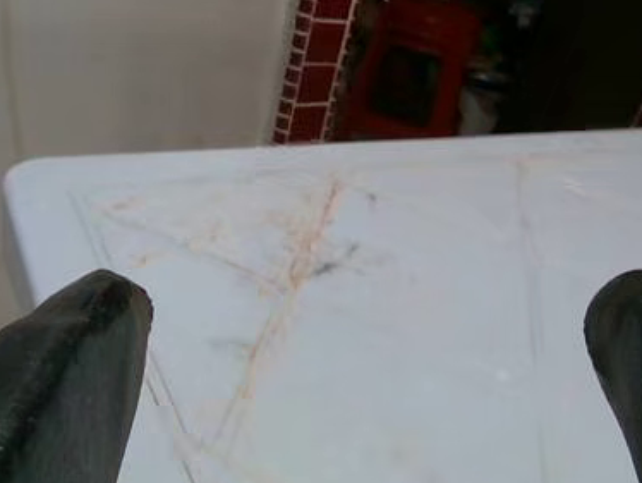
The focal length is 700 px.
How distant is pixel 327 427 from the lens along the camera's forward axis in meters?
0.245

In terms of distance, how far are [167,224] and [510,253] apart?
0.605 ft

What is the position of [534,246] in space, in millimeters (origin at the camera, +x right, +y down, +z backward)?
(119, 3, -393)

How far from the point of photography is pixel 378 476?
232mm

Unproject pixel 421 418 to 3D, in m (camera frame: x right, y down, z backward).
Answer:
(0.037, 0.066, -0.260)

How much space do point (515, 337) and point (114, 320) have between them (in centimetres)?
26.1

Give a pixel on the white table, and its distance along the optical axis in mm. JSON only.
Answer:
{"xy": [448, 442], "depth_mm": 253}

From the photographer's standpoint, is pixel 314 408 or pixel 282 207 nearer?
pixel 314 408

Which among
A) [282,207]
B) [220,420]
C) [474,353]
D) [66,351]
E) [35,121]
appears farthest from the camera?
[35,121]

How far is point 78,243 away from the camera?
298 mm

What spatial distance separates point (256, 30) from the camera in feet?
2.607

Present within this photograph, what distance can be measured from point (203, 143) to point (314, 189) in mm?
487

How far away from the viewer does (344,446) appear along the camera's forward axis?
0.787ft

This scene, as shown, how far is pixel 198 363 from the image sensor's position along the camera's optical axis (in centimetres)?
25.5

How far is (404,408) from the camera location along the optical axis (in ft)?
0.861

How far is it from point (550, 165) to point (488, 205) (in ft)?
0.337

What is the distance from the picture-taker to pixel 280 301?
29.8 cm

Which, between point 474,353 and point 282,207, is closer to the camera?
point 474,353
